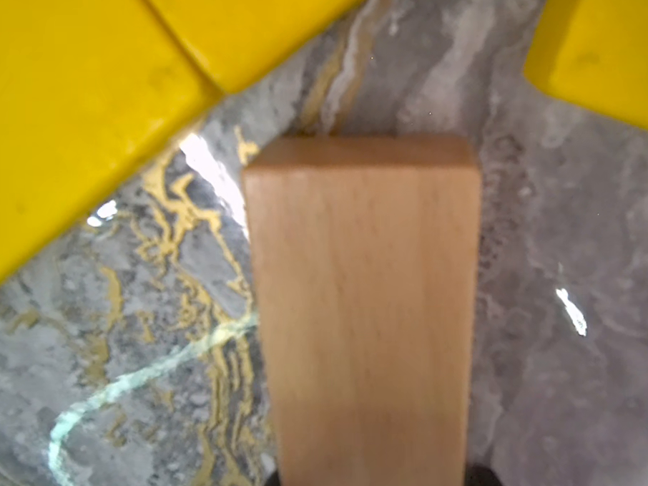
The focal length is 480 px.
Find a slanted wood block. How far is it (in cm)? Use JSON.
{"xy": [340, 296], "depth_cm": 6.3}
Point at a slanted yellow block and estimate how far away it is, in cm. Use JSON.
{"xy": [11, 81], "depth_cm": 5.5}
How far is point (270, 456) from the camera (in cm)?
9.6
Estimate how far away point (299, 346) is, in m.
0.066
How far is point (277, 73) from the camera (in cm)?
6.6
